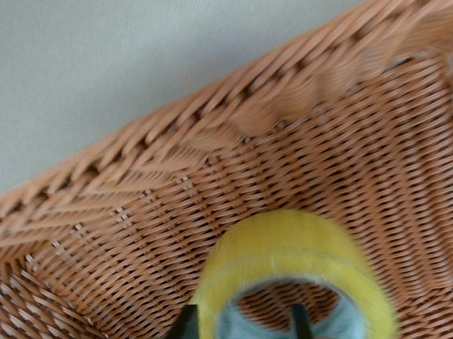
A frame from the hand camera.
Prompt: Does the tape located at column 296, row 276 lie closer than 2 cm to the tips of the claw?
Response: no

